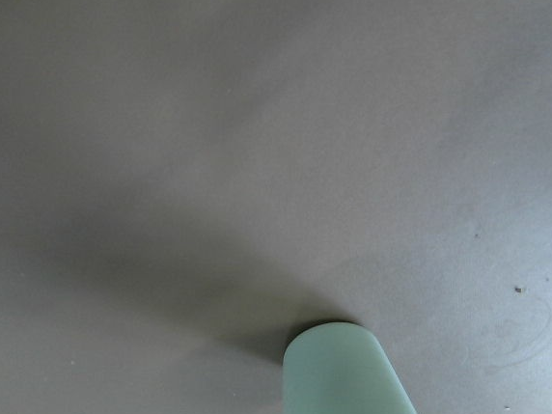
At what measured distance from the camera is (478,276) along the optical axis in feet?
0.805

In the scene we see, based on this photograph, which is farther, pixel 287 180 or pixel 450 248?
pixel 450 248

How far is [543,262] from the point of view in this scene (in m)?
0.244

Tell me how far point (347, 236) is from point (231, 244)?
57 mm

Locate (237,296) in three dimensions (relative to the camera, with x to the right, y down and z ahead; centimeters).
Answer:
(-2.0, 4.8, 23.6)

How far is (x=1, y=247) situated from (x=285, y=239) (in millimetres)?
130

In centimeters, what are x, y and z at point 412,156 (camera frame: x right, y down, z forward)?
(6.0, -2.2, 19.6)

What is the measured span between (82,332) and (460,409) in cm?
26.9

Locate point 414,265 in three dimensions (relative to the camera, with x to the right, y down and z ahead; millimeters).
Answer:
(73, 31, 236)

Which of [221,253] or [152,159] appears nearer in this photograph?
[152,159]

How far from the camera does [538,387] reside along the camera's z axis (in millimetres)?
320

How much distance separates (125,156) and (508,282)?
8.37 inches

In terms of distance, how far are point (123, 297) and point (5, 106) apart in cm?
10.7

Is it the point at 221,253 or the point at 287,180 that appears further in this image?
the point at 221,253

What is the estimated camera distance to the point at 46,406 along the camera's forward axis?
27.7cm

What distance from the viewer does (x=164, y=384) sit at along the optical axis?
0.275 metres

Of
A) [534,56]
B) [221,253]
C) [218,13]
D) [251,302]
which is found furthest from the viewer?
[251,302]

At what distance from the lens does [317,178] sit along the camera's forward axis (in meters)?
0.197

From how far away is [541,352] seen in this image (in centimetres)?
29.5

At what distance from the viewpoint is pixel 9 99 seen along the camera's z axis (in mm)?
164

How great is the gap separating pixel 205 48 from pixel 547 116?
145 millimetres

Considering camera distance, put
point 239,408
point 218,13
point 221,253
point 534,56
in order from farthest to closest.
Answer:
point 239,408 → point 221,253 → point 534,56 → point 218,13

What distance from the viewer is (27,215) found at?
194 mm
